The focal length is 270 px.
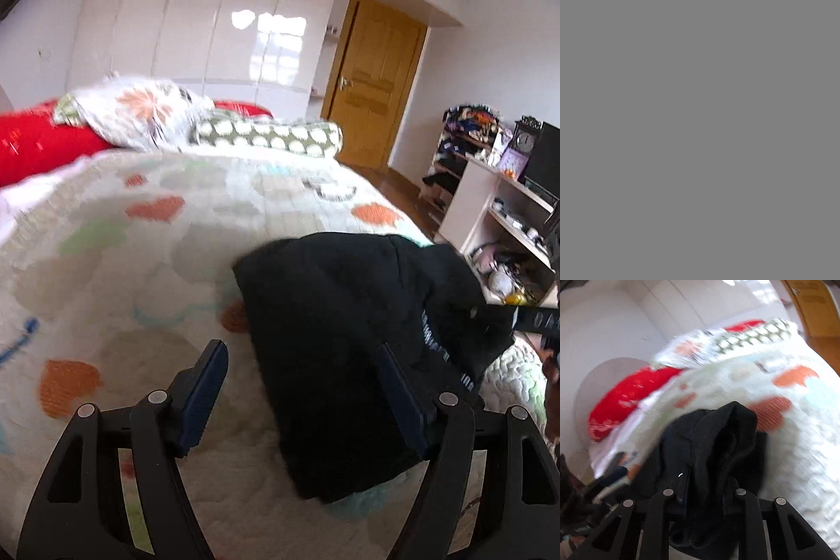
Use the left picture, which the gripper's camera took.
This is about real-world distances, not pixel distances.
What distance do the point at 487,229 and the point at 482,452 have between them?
162.9 cm

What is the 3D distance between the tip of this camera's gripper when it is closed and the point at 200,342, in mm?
101

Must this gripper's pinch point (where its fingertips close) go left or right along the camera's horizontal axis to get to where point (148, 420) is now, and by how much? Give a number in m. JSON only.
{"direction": "left", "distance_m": 0.050}

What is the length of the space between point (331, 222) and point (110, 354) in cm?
32.4

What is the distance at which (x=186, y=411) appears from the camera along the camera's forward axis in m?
0.071

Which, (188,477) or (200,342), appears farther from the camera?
(200,342)

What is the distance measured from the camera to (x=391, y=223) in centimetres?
40.8

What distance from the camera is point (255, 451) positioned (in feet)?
0.460

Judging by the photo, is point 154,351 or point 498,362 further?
point 498,362

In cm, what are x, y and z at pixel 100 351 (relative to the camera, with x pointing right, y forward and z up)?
(-14.5, 17.1, -5.6)

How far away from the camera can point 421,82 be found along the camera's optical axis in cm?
207.5

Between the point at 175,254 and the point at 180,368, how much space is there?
0.474ft

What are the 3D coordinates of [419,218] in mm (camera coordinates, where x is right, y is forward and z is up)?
(1118, 1899, 500)

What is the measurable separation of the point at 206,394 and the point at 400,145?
3.375 m

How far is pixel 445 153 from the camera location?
66.78 inches

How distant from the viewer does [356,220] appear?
1.289 ft

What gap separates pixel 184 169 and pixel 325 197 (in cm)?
27.6

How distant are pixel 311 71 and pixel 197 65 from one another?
89.5 cm

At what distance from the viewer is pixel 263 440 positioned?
5.78 inches

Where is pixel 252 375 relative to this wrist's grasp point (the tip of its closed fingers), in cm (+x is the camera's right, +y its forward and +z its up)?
(-3.1, 5.5, -3.4)

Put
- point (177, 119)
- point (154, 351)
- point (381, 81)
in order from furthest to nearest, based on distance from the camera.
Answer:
1. point (381, 81)
2. point (177, 119)
3. point (154, 351)

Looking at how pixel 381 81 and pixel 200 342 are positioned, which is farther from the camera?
pixel 381 81

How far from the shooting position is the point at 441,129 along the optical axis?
1960 millimetres

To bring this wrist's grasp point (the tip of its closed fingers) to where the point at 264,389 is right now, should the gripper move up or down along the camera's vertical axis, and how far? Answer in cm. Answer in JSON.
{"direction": "down", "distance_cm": 4.2}

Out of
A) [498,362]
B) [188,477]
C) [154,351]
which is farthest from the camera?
[498,362]

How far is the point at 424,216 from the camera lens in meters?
1.971

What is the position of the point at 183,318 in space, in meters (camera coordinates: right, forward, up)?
(-0.083, 0.214, -0.032)
